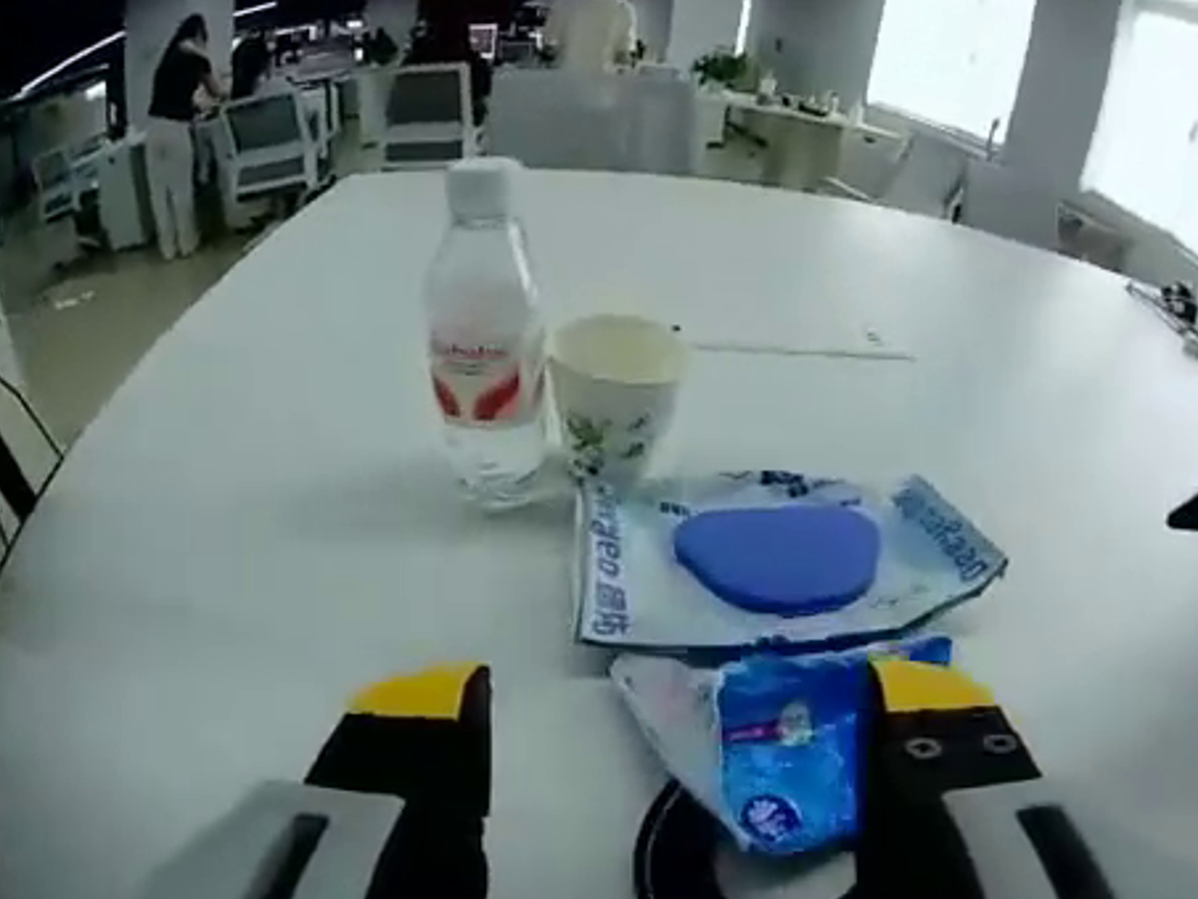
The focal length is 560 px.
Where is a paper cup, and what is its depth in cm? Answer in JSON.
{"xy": [617, 363], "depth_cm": 28.4}
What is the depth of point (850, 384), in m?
0.446
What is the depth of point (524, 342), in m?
0.235
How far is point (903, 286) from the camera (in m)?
0.657
